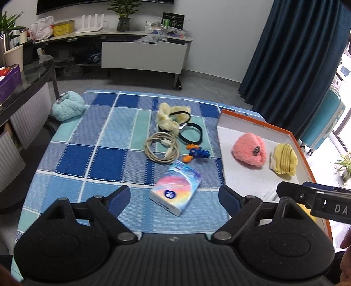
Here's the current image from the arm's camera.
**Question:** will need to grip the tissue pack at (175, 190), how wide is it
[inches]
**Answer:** Around 2.0 in.

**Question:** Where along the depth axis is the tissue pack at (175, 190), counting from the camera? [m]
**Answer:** Around 0.223 m.

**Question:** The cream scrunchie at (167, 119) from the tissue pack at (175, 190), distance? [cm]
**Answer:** Around 14.8 cm.

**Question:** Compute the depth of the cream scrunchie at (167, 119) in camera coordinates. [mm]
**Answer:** Around 314 mm.

